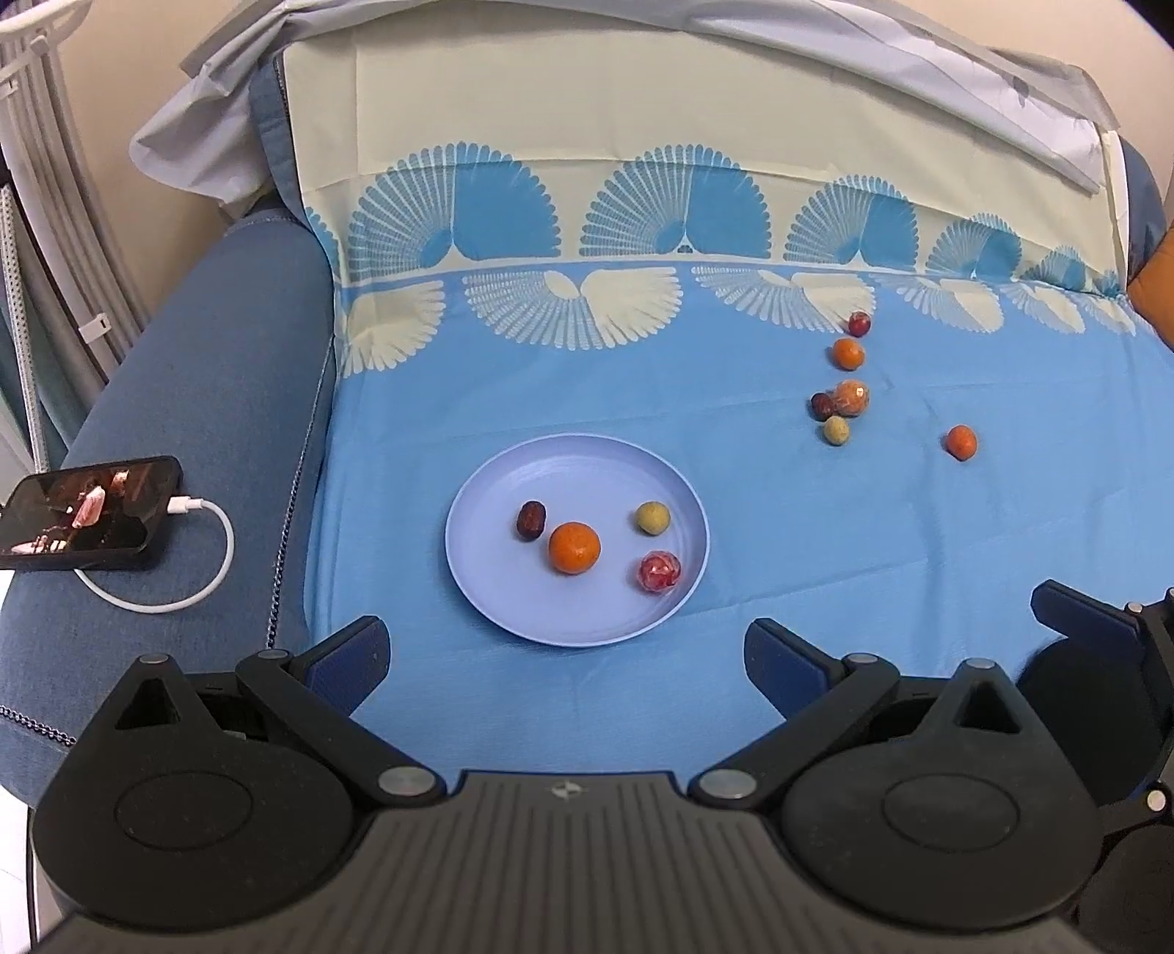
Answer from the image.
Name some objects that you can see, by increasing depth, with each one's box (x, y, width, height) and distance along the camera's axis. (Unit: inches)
blue sofa: [0, 203, 335, 603], 14.7 in
red round fruit: [638, 550, 44, 43], 14.9 in
orange fruit: [548, 522, 53, 53], 15.3 in
green round fruit: [635, 501, 36, 35], 16.5 in
dark brown date: [516, 500, 30, 42], 16.5 in
purple plate: [445, 434, 265, 213], 18.1 in
orange fruit: [945, 425, 32, 36], 18.3 in
green round fruit: [823, 416, 27, 30], 19.0 in
red round fruit: [809, 392, 26, 31], 20.1 in
orange fruit: [831, 338, 34, 33], 21.8 in
red round fruit: [847, 311, 25, 27], 23.4 in

